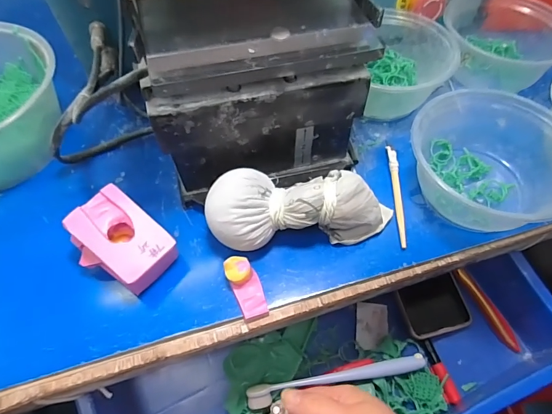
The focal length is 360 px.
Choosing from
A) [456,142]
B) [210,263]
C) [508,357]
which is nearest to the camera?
[210,263]

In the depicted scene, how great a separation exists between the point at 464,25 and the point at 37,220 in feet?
1.637

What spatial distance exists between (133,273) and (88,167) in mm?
146

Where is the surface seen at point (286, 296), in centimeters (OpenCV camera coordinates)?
(0.9, 7.0, 28.2)

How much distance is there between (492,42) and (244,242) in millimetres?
379

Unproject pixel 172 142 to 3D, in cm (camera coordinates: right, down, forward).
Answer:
(-7.3, -4.5, 26.3)

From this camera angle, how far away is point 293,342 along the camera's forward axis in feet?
1.247

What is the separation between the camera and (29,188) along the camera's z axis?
0.345m

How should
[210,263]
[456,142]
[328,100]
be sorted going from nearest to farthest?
[328,100]
[210,263]
[456,142]

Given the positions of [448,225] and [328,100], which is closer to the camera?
[328,100]

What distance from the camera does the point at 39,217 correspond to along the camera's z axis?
1.066ft

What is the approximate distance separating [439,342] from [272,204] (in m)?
0.264

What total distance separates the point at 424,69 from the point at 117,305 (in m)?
0.382

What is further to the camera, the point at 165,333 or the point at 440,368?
the point at 440,368

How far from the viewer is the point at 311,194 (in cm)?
27.1

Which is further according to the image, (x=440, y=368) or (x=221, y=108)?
(x=440, y=368)

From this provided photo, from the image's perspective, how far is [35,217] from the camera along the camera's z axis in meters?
0.326

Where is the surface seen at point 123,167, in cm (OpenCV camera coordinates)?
(-14.5, -3.8, 35.8)

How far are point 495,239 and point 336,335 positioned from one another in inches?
7.64

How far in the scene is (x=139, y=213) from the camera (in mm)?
284

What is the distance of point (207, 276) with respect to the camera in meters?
0.293

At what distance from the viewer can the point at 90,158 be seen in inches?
14.25

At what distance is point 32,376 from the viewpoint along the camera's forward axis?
10.03 inches
